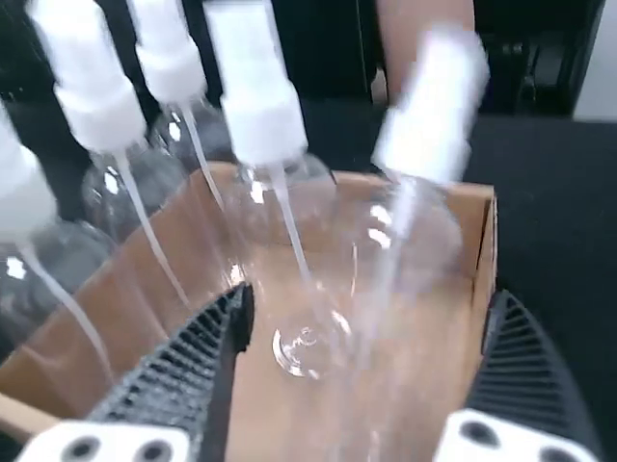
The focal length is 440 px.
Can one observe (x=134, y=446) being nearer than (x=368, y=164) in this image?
Yes

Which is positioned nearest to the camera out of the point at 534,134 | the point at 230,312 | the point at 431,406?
the point at 230,312

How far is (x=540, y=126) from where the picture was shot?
12.29 inches

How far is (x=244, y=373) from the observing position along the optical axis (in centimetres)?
19.7

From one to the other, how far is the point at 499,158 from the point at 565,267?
0.098 m

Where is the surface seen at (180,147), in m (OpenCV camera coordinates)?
(-0.054, -0.034, 0.193)

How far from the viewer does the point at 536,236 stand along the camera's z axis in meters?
0.236

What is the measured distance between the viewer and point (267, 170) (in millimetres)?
138

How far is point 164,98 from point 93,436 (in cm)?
13.2

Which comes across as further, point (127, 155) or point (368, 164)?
point (368, 164)

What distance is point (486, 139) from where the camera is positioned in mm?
310

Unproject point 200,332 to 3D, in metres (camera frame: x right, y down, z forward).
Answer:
(-0.024, 0.025, 0.104)

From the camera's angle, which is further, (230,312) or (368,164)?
(368,164)

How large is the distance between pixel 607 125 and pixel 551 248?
13.7cm

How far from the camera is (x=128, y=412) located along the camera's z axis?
0.266ft

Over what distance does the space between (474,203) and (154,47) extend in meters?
0.146

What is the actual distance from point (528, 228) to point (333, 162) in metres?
0.135

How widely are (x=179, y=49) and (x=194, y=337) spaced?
0.361ft

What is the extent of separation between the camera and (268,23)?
11.5 cm

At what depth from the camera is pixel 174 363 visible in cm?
9.4

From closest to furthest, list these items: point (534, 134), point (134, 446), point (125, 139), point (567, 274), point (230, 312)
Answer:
point (134, 446) → point (230, 312) → point (125, 139) → point (567, 274) → point (534, 134)

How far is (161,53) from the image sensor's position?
16.0 centimetres

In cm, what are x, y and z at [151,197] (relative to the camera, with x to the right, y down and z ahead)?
(-5.8, -1.0, 16.8)
